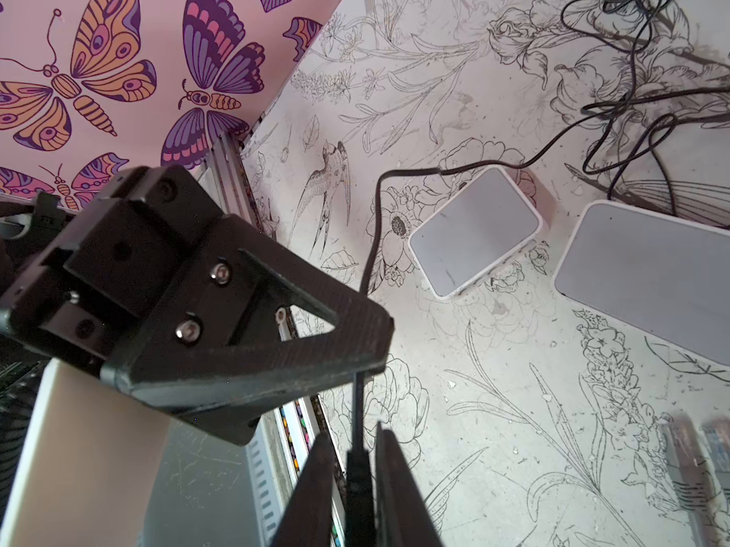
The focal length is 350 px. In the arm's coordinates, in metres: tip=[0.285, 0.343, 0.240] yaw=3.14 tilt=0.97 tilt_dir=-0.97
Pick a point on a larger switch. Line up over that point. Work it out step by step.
Larger switch: at (675, 282)
Spot straight below the gripper: (540, 390)
Error right in the image ≈ 0.087 m
Error up in the image ≈ 0.063 m
Image right, in the arm's axes = (cos(yaw), sin(yaw)) = (cos(3.14), sin(3.14)) = (-1.000, 0.002)
Image up, in the arm's axes = (-sin(yaw), cos(yaw)) = (-0.002, -1.000)
Move = error right × image right + error up × image up = 0.087 × (-1.000, 0.002) + 0.063 × (-0.002, -1.000) = (-0.087, -0.063) m
Target = tip + move = (0.285, 0.343) + (-0.087, -0.063) = (0.198, 0.280) m
Length of the move = √((-0.087)² + (-0.063)²) = 0.107 m
Lined up before the move (within 0.02 m)? 0.107 ≥ 0.02, so no
